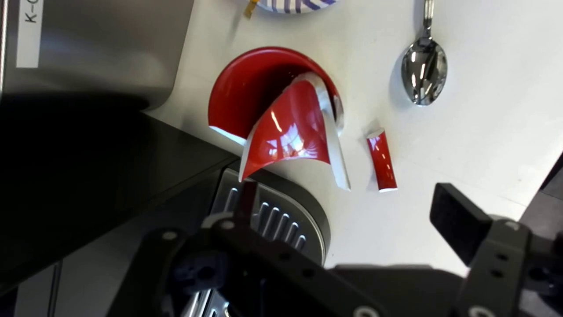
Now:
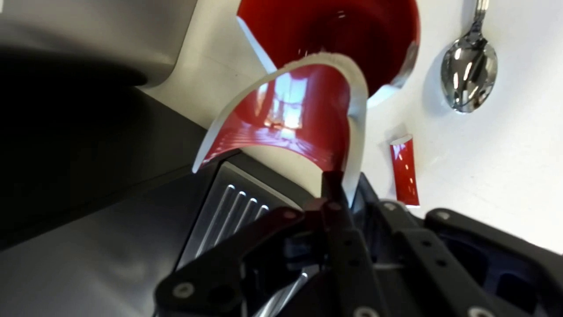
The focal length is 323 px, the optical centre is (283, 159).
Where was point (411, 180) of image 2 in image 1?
[389, 166]
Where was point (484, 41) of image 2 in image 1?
[432, 45]
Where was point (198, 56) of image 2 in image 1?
[192, 77]
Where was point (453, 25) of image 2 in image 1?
[408, 30]
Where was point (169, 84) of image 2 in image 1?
[169, 105]
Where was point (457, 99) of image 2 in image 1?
[416, 95]
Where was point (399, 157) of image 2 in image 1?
[376, 148]
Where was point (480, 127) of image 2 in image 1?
[439, 116]
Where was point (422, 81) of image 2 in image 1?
[388, 81]
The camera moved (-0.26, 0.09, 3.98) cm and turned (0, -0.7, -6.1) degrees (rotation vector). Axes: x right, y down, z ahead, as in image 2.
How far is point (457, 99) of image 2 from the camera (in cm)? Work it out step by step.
Same point in image 1: (416, 95)
Lens distortion: small
With the camera's turn undone = (416, 95) rotated by (0, 0.7, 6.1) degrees = (427, 109)
Parallax in x = 427 - 457 = -30 px
Pixels from centre = 427 - 283 = 144 px
Depth = (focal length * move right - pixels from centre * move ahead) / parallax = (323 * (-0.26) - 144 * 3.98) / (-30) = (-83.98 - 573.12) / (-30) = -657.1 / (-30) = 21.9 cm
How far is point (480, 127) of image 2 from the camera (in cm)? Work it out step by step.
Same point in image 1: (439, 116)
Lens distortion: small
With the camera's turn undone = (439, 116) rotated by (0, 0.7, 6.1) degrees = (448, 133)
Parallax in x = 448 - 480 = -32 px
Pixels from centre = 448 - 283 = 165 px
Depth = (focal length * move right - pixels from centre * move ahead) / parallax = (323 * (-0.26) - 165 * 3.98) / (-32) = (-83.98 - 656.7) / (-32) = -740.68 / (-32) = 23.1 cm
